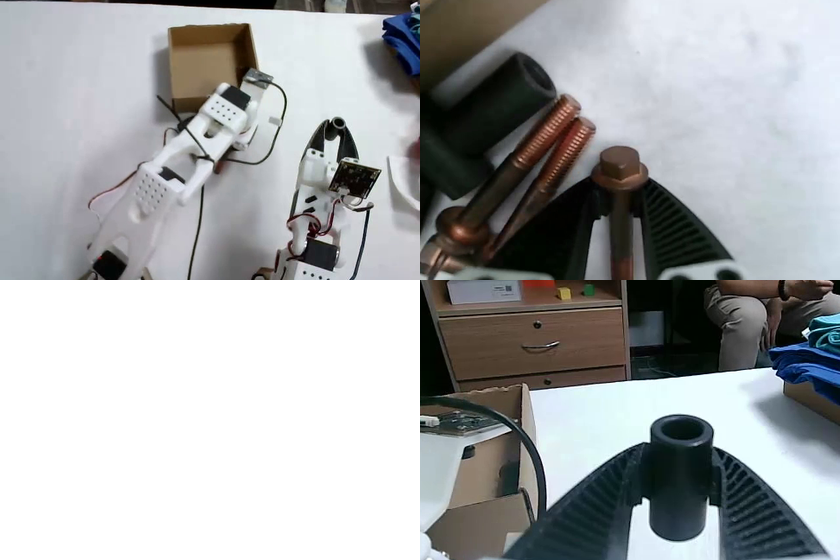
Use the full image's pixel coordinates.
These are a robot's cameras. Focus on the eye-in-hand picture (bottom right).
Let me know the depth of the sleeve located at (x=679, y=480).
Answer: Depth: 121 mm.
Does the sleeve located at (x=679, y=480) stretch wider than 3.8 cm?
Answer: no
